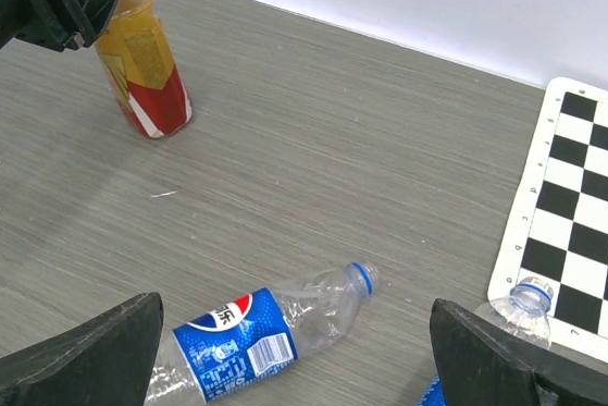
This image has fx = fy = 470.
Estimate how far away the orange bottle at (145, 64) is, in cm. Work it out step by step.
True size ≈ 6.1 cm
Edges: (109, 77), (172, 55)
Size in pixels = √((172 − 109)² + (77 − 55)²) = 67 px
Depth = focal length × true size ÷ size in pixels = 470 × 6.1 ÷ 67 = 42.8 cm
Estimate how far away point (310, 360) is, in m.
0.38
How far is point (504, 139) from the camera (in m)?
0.51
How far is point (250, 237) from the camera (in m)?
0.44
